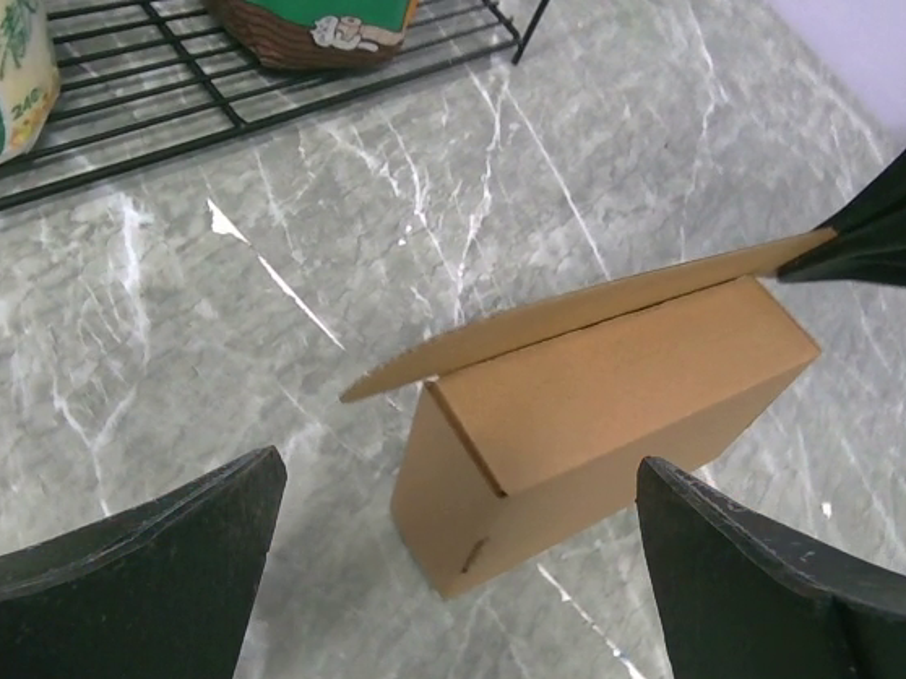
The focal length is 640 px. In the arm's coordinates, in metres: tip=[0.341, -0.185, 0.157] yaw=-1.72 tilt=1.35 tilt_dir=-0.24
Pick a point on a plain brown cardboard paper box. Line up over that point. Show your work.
Plain brown cardboard paper box: at (528, 439)
Spot straight below the gripper: (347, 571)
Error right in the image ≈ 0.040 m
Error up in the image ≈ 0.030 m
Image right, in the arm's axes = (cos(yaw), sin(yaw)) = (cos(-1.72), sin(-1.72)) = (-0.149, -0.989)
Image up, in the arm's axes = (-sin(yaw), cos(yaw)) = (0.989, -0.149)
Move = error right × image right + error up × image up = 0.040 × (-0.149, -0.989) + 0.030 × (0.989, -0.149) = (0.024, -0.044) m
Goal = tip + move = (0.341, -0.185) + (0.024, -0.044) = (0.365, -0.229) m
Length of the move = √(0.024² + (-0.044)²) = 0.050 m
Already lined up (within 0.02 m)? 0.050 ≥ 0.02, so no
